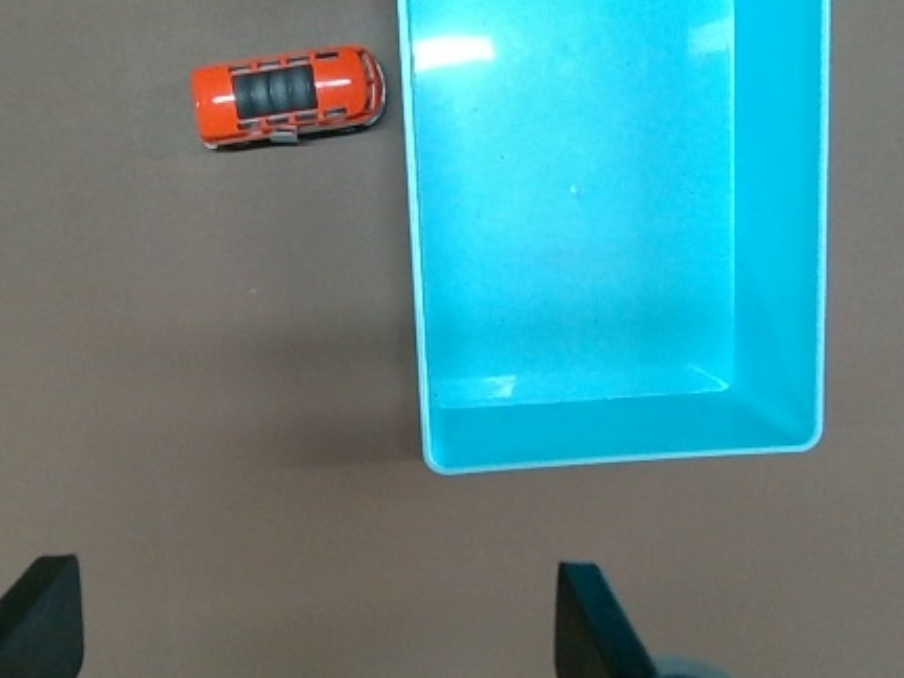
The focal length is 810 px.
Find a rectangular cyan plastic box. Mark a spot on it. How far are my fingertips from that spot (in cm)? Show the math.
Where the fingertips would meet: pixel (326, 582), depth: about 16.4 cm
Rectangular cyan plastic box: pixel (614, 65), depth: about 54.2 cm
Forward = object depth - fingertip depth = 54.2 - 16.4 = 37.8 cm
Right of the fingertips: about 16.8 cm
Down from the fingertips: about -20.9 cm
Total distance = sqrt(forward^2 + right^2 + down^2) = sqrt(37.8^2 + 16.8^2 + (-20.9)^2) = 46.3 cm
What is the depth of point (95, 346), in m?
0.572
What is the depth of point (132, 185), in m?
0.557
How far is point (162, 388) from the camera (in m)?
0.576
